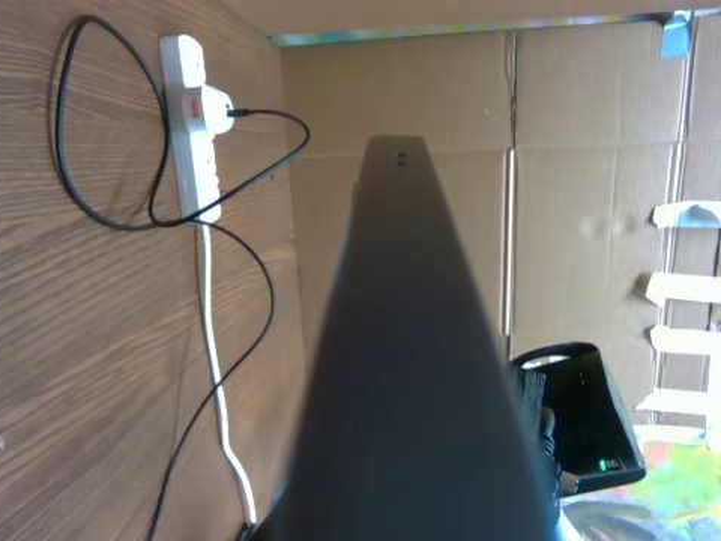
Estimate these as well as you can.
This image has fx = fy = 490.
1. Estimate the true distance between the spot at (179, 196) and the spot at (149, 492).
12.6in
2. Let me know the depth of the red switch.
20.8in
